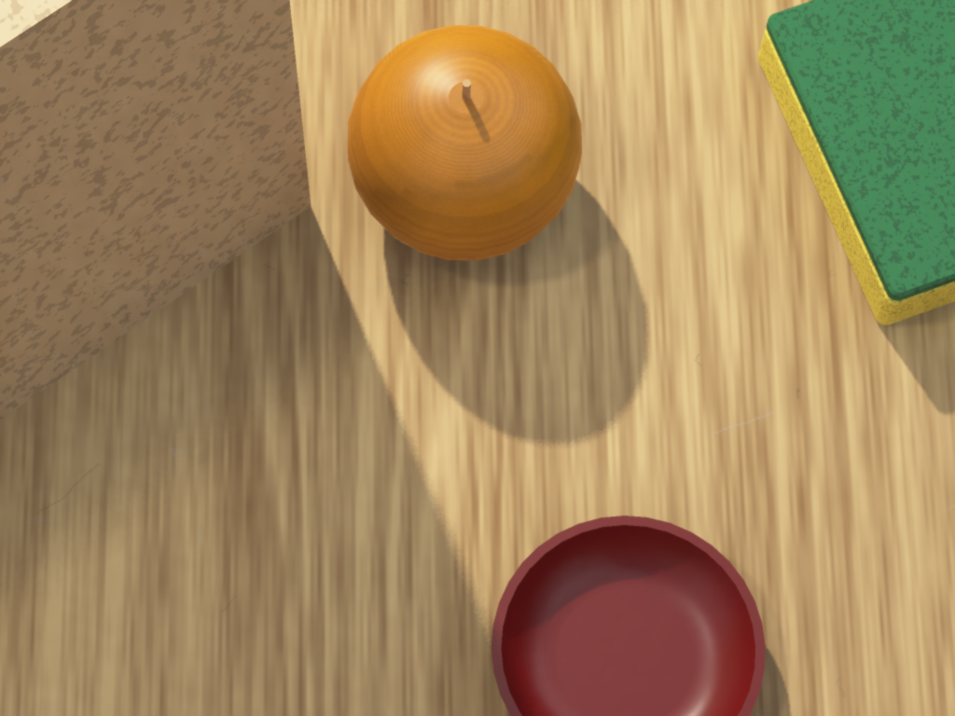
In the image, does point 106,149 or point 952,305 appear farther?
point 952,305

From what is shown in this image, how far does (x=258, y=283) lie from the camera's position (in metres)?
0.86

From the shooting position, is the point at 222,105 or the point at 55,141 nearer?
the point at 55,141

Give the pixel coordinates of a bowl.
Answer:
(628, 626)

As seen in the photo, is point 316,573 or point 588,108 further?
point 588,108

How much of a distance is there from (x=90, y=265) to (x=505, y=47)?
144mm

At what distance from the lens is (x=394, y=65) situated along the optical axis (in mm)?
825

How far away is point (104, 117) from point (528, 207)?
6.15 inches

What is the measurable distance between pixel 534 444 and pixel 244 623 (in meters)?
0.11

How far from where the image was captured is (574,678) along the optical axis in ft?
2.69

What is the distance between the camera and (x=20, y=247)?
0.75 metres

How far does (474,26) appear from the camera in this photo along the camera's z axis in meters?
0.83

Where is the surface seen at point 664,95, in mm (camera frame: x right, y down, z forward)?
(62, -87, 888)

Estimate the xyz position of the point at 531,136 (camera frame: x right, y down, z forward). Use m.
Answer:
(0.016, -0.067, 0.814)

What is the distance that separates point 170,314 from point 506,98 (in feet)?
0.44

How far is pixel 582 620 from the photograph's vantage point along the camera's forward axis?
0.82 m

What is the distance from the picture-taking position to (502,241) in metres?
0.83

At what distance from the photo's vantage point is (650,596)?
82.7cm
